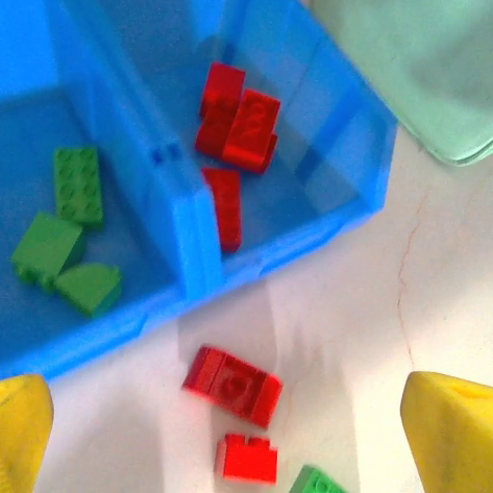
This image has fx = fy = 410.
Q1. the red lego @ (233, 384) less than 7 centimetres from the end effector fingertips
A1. No.

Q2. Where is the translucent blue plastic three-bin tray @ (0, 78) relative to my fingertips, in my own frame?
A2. Left: 16.9 centimetres, up: 5.1 centimetres, forward: 26.0 centimetres.

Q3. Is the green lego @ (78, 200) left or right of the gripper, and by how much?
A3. Left: 10.4 centimetres.

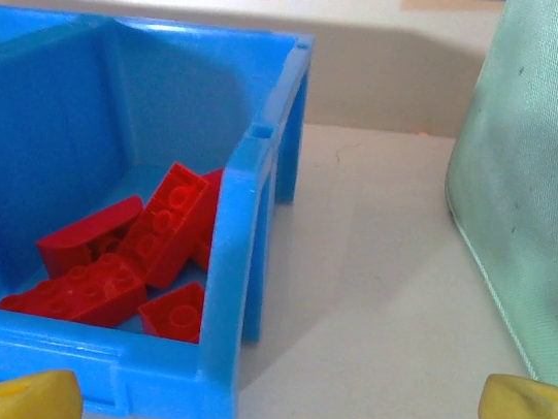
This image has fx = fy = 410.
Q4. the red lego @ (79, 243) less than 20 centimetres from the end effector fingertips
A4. Yes.

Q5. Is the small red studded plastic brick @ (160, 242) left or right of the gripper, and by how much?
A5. Left: 6.5 centimetres.

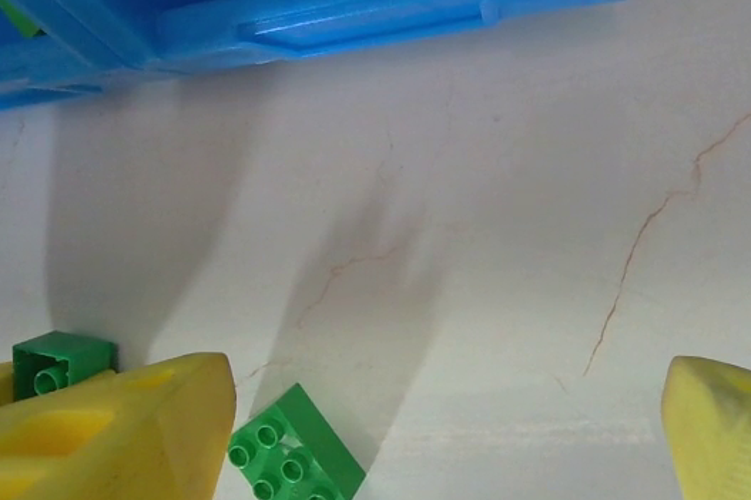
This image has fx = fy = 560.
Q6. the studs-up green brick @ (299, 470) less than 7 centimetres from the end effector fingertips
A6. No.

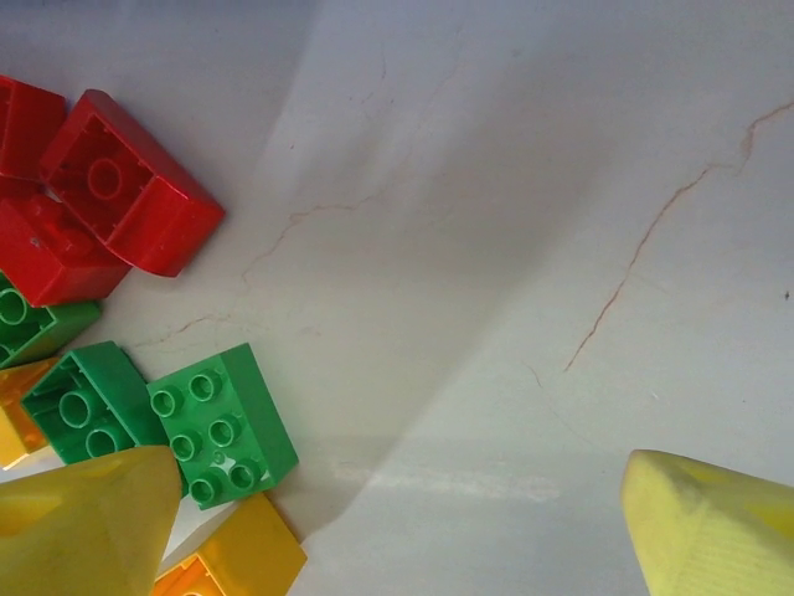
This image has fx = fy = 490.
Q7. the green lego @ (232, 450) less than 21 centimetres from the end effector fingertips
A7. Yes.

